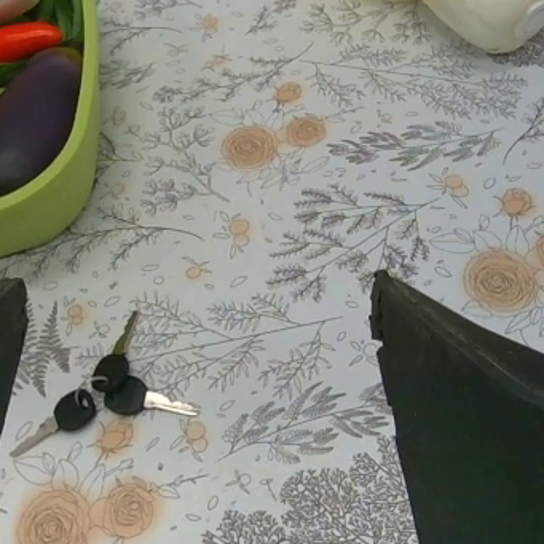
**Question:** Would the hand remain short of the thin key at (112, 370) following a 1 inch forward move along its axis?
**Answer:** yes

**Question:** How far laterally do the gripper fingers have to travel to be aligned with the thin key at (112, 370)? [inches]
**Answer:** 2.0 inches left

